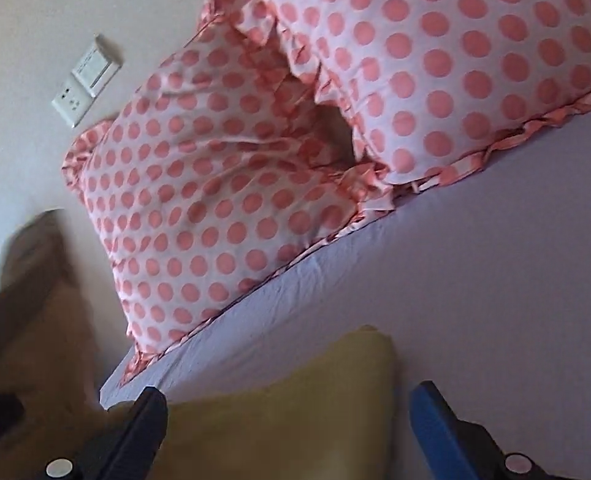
Prompt: Find a lavender bedsheet and give the pixel.
Response: x=566, y=290

